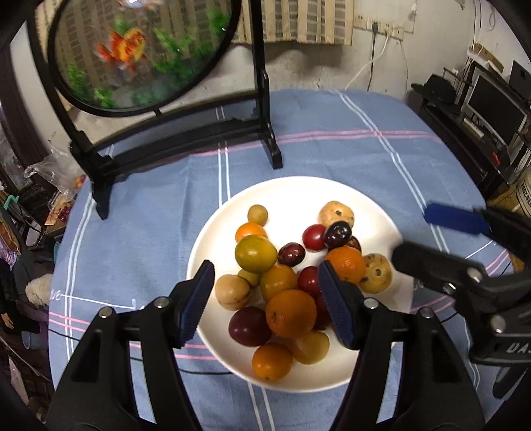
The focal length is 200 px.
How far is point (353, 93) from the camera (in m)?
0.44
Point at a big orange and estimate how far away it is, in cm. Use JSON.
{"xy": [290, 313], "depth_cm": 15.0}
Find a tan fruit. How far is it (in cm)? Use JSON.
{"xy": [337, 214], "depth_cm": 23.4}
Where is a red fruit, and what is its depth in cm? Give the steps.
Pixel: (314, 237)
Edges: (313, 252), (314, 224)
Size in the image = sqrt((314 - 313)^2 + (252 - 224)^2) = 28 px
True size: about 3.1 cm
Distance from the camera = focal length * true size / size in the image = 200 * 3.1 / 28 = 22.1 cm
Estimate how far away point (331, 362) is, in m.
0.16
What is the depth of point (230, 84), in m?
0.83
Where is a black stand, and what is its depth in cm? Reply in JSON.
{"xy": [265, 109], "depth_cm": 30.3}
